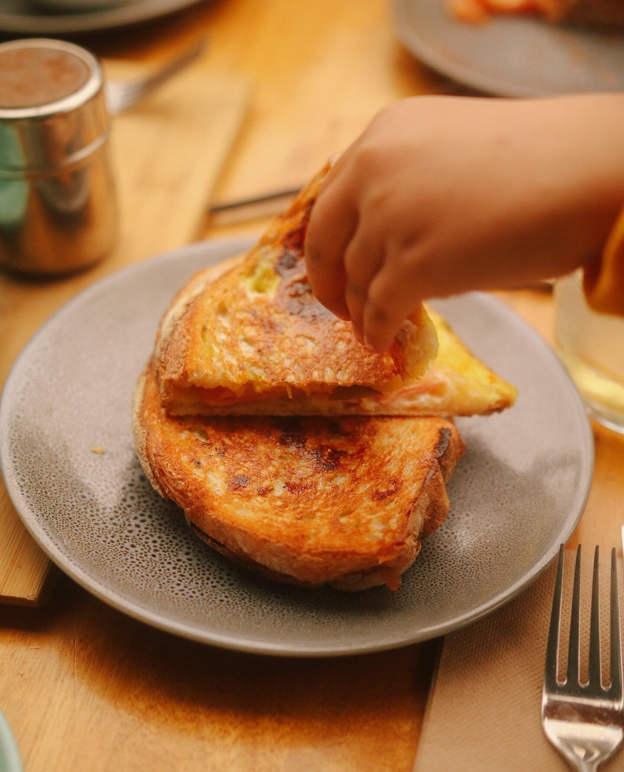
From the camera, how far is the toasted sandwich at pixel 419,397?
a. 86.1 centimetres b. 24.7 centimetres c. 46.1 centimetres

c

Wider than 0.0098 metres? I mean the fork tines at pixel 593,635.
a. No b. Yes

b

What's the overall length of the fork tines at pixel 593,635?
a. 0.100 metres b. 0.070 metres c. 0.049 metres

c

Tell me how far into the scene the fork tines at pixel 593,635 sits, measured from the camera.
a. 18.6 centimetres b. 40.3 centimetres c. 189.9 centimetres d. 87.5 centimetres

b

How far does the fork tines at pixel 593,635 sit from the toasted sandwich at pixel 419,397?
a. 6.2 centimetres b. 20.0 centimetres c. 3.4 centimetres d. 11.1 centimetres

d

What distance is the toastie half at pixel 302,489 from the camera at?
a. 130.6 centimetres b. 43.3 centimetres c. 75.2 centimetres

b

